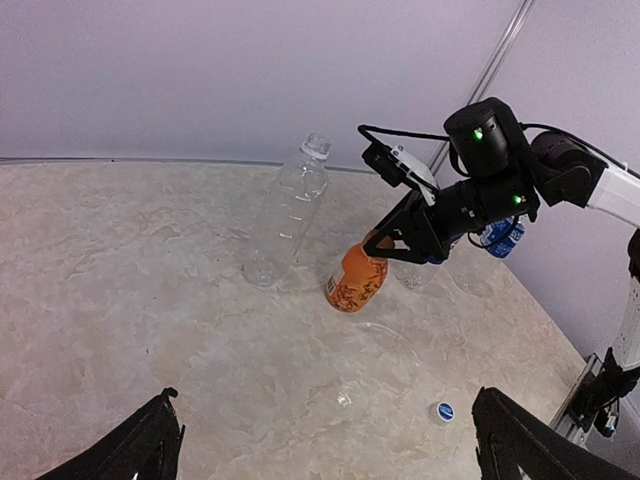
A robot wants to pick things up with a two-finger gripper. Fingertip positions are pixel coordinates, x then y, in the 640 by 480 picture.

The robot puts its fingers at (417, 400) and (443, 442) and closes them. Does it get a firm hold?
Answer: No

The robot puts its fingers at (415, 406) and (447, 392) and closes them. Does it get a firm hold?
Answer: No

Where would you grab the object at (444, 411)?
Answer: [[430, 401], [450, 429]]

